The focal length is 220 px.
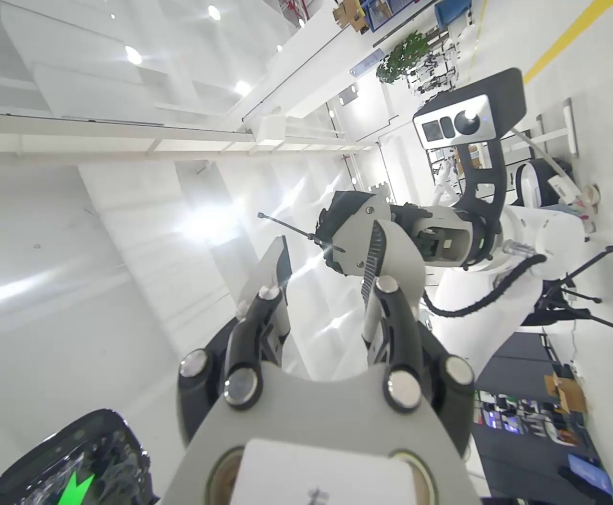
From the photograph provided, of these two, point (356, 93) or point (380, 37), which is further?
point (356, 93)

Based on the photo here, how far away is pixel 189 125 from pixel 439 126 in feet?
16.536

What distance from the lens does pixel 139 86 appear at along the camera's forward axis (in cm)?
324.3

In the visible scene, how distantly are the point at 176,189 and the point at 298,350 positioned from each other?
4.212 m

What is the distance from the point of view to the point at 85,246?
3028 mm

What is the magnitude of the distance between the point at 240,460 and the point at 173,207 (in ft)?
15.201

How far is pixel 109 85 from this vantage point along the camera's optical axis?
2.960 metres

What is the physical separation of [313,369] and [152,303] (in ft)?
12.126

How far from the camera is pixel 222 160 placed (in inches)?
184.16

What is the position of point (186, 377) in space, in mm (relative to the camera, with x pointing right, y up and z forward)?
(-43, -44, 66)

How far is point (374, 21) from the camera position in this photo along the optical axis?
3927 millimetres

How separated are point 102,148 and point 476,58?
6.654 m

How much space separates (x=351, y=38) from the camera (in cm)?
417.8

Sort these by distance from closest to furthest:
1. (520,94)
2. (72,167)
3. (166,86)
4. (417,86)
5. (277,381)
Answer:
(277,381) < (520,94) < (72,167) < (166,86) < (417,86)

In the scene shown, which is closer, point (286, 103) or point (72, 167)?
point (72, 167)

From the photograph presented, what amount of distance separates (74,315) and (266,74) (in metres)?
5.694

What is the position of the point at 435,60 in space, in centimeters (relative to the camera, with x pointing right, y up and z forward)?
(265.8, 423.3, 514.8)

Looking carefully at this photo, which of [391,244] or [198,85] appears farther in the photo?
[198,85]

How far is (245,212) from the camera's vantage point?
15.997 ft

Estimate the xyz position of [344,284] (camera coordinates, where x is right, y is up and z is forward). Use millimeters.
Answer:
(559, -1388, 6090)

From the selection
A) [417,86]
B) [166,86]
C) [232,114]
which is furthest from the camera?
[417,86]

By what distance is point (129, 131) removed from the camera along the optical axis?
2961mm

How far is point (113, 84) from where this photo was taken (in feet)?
9.844
